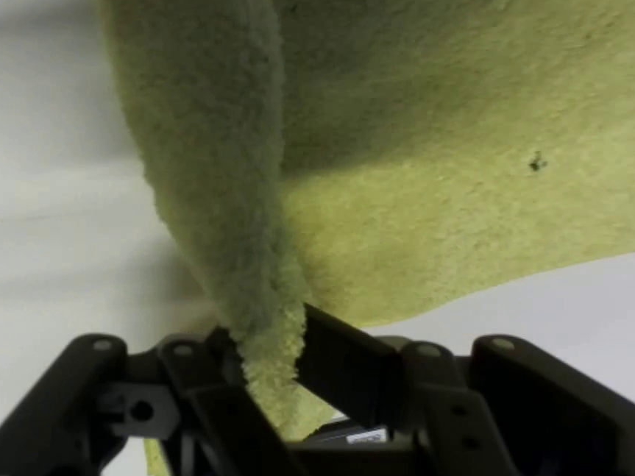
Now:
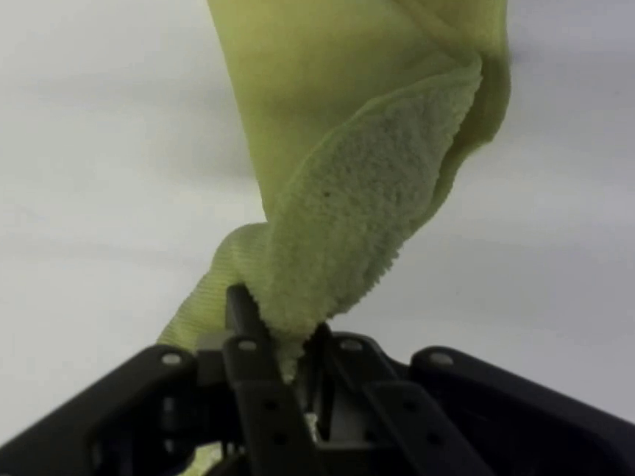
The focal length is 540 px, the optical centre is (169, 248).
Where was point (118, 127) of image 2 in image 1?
out of view
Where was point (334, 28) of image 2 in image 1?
out of view
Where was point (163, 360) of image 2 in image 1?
on the gripper
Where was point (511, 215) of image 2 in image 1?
out of view
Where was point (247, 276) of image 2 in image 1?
moved
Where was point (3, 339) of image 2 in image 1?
[4, 309]
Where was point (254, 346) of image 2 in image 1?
on the gripper
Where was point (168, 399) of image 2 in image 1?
on the gripper
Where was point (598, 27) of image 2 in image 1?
out of view
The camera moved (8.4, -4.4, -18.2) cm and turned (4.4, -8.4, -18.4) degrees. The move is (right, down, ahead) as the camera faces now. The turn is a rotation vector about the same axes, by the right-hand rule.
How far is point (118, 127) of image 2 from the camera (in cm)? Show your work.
In image 1: out of view, so can't triangulate
Estimated depth ≈ 29.8 cm
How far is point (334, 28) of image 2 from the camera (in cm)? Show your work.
In image 1: out of view, so can't triangulate
Estimated depth ≈ 22.6 cm
